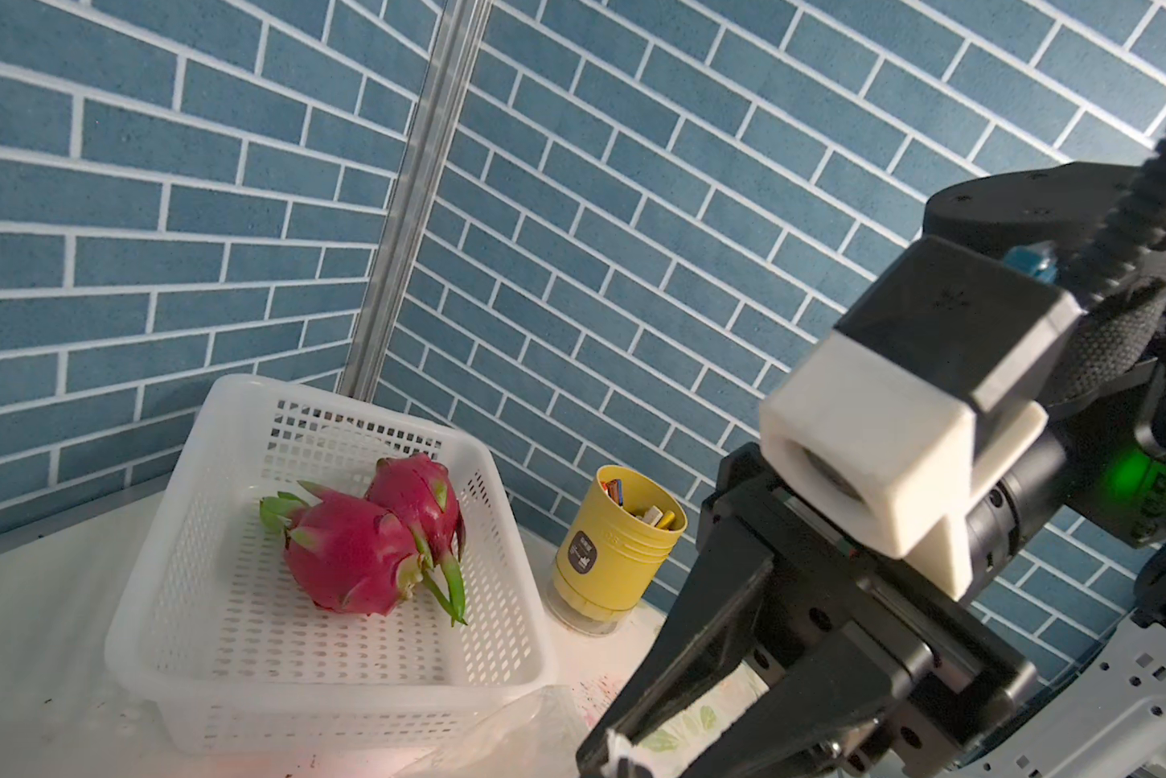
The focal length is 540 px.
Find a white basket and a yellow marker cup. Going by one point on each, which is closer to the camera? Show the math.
White basket: at (326, 668), depth: about 43.0 cm
Yellow marker cup: at (616, 551), depth: about 56.9 cm
Compare the depths: 43.0 < 56.9
Answer: white basket
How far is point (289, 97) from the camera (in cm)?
45.4
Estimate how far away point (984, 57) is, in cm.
51.5
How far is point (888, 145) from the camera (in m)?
0.553
